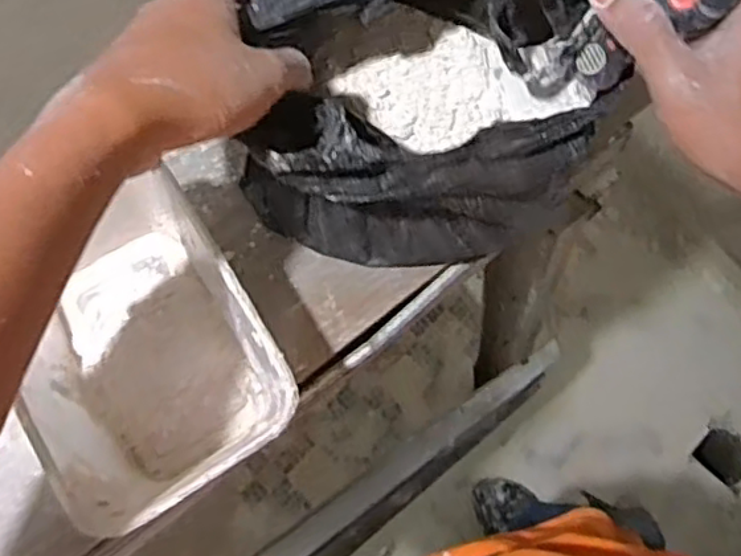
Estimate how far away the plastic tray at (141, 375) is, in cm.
41.4
